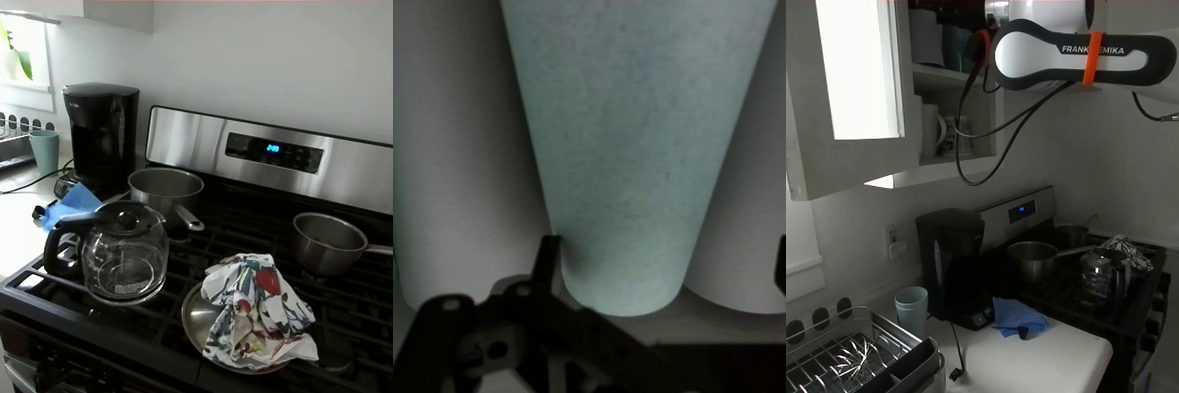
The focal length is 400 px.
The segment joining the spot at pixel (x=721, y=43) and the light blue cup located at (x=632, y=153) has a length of 4 centimeters.
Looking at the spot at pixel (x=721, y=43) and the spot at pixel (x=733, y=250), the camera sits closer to the spot at pixel (x=721, y=43).
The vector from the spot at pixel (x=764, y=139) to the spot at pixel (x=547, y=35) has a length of 12 centimeters.
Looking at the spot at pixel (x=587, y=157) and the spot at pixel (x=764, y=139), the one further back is the spot at pixel (x=764, y=139).
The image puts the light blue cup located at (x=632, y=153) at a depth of 12 centimeters.
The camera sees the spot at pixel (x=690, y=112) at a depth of 11 centimeters.
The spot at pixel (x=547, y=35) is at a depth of 11 centimeters.
